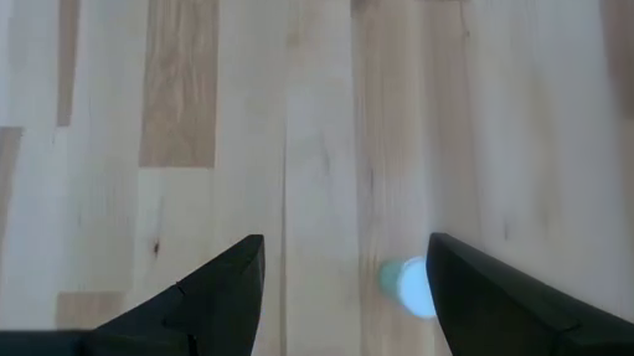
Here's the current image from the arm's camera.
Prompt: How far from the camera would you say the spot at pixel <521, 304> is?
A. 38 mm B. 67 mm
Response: B

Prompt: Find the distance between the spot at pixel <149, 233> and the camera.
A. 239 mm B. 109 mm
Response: A

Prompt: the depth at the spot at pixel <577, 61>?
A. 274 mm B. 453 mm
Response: A

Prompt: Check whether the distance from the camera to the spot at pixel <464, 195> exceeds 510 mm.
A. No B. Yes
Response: A

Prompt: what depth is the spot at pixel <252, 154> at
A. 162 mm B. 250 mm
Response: B

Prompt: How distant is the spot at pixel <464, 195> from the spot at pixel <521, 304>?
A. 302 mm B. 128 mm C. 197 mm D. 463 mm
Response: C

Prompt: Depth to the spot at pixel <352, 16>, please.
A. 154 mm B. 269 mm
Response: B

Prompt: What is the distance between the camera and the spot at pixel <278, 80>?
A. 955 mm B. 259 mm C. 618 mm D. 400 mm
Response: B

